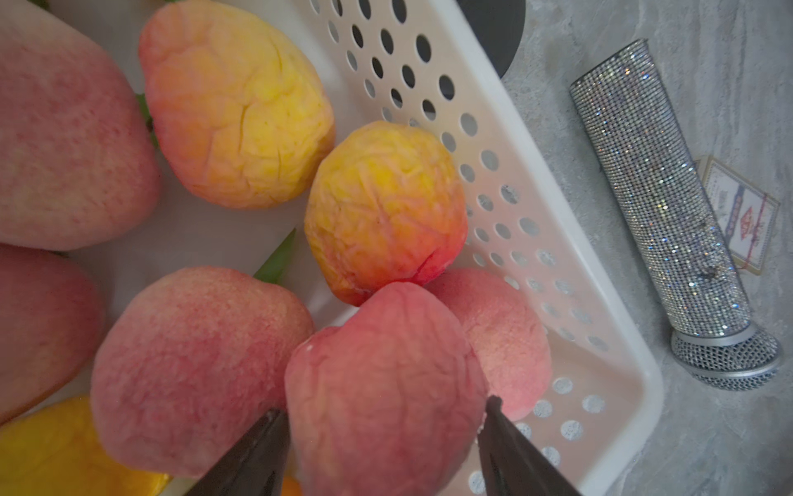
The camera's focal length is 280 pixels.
how to center the jaws on the wrinkled pink peach located at (x=386, y=385)? left or right, up or down, how much
In centimeters, please. No need to be exact. Positive means right and up. Answer: 0, 3
what's the forward distance to the yellow leafed peach located at (x=240, y=109) from the fingertips along the gripper's axis
In centimeters, please. No need to be exact. Answer: 4
Point the gripper at the yellow leafed peach located at (x=240, y=109): going by the camera picture, up or down? Answer: up
Which horizontal and vertical shift centers the end effector on the white perforated plastic basket located at (x=590, y=424), in centimeters? No need to be exact. Positive means right and up. Answer: 9, -3
Give the horizontal offset in the image from the fingertips to the yellow leafed peach located at (x=240, y=109). In centimeters, please. No need to be exact. Use signs: + is right. Answer: -5
